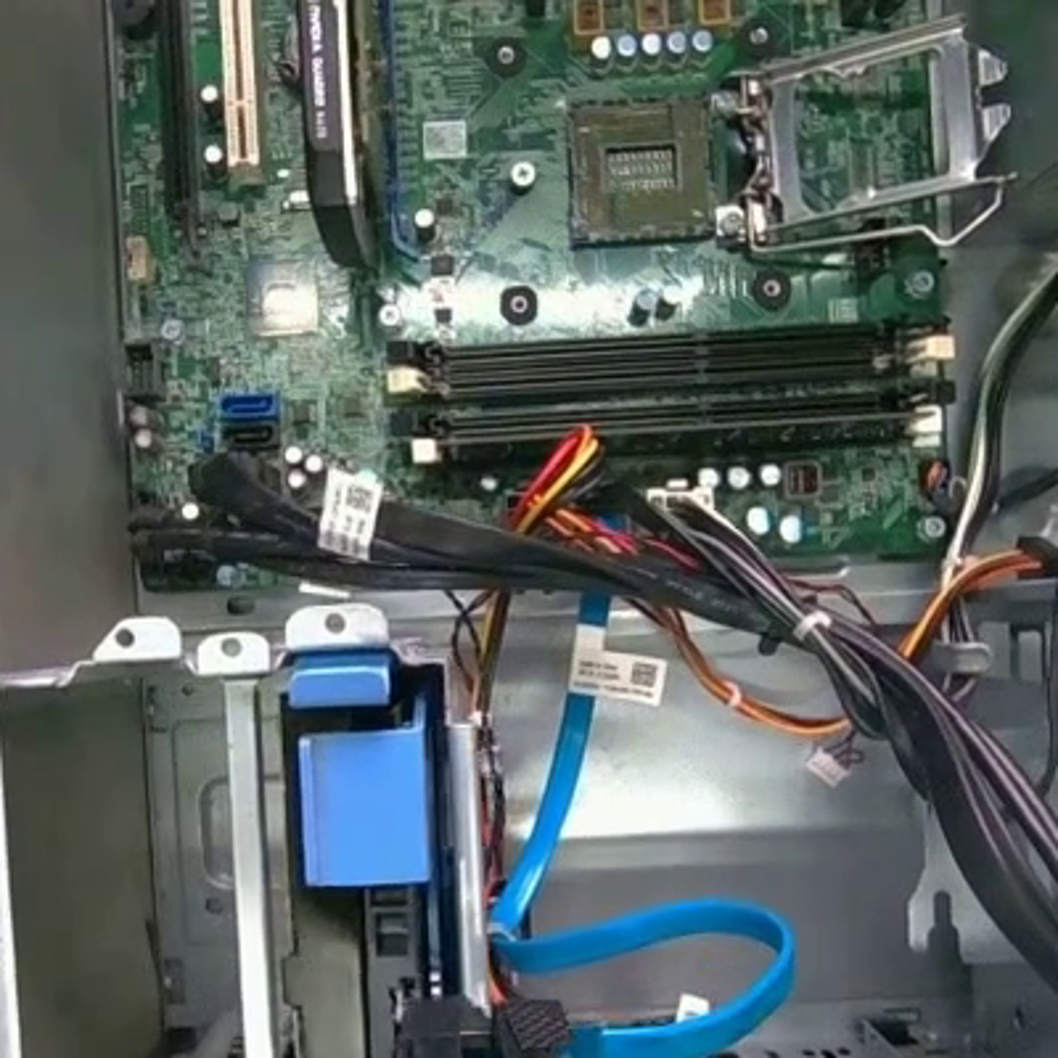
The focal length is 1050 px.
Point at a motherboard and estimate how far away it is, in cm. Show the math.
Position in the image: (437, 236)
Opposite edges: (125, 281), (942, 281)
Apparent span = 942 - 125 = 817 px
True span: about 24.2 cm
Distance from the camera = focal length * true span / apparent span = 1050 * 24.2 / 817 = 31.1 cm
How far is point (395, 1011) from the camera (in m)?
0.184
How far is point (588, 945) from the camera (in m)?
0.189
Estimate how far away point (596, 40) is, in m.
0.304
